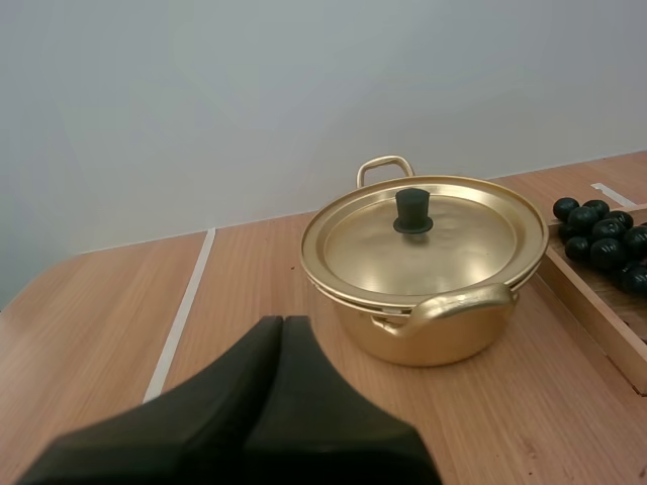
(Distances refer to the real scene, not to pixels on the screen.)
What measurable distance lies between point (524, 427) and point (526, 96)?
0.368 m

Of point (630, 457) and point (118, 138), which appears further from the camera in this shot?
point (118, 138)

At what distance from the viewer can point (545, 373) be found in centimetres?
25.2

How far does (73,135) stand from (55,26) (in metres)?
0.109

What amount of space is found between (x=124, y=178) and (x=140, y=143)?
5.0 centimetres

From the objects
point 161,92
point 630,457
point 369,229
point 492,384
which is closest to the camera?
point 630,457

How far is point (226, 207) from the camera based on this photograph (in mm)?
495

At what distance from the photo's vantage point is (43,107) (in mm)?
415

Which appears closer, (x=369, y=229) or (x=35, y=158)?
(x=369, y=229)

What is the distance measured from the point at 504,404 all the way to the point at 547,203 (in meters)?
0.266

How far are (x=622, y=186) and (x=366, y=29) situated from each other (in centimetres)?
32.2

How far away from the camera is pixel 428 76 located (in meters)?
0.425

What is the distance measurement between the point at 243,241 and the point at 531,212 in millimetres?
313

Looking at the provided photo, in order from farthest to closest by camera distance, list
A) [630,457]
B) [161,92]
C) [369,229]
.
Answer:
[161,92] > [369,229] > [630,457]

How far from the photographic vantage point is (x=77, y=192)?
47.0 centimetres

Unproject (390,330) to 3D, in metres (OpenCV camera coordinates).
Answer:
(0.036, 0.053, 0.235)

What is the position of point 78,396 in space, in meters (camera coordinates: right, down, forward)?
(-0.197, 0.121, 0.303)

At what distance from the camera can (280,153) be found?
461mm

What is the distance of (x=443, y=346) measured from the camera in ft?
0.805

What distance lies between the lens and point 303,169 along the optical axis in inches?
18.67

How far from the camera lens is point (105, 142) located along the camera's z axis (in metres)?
0.441

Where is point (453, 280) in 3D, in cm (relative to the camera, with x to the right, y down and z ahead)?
(7.3, 2.3, 23.5)

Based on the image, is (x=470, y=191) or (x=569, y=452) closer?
(x=569, y=452)
